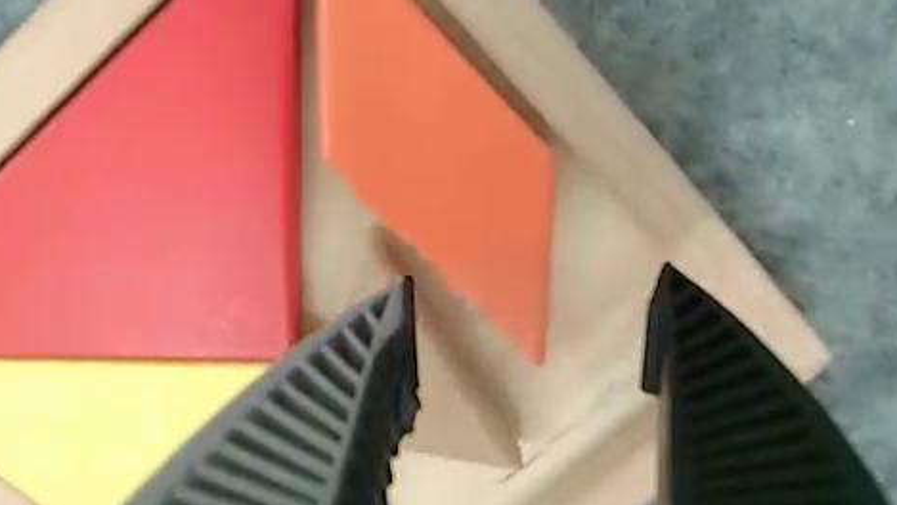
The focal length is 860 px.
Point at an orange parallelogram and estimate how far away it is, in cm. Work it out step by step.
Pixel: (435, 142)
Edge pixels: (362, 200), (489, 81)
Span in the image = √((489 − 362)² + (200 − 81)²) = 174 px
Physical span ≈ 2.4 cm
Depth = focal length × physical span / span in the image = 860 × 2.4 / 174 = 11.9 cm
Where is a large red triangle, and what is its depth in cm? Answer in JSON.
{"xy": [148, 180], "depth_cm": 11.9}
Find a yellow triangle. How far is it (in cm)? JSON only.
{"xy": [52, 431], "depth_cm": 13.2}
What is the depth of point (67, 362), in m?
0.127
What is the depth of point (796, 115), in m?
0.130
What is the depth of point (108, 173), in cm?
11.9
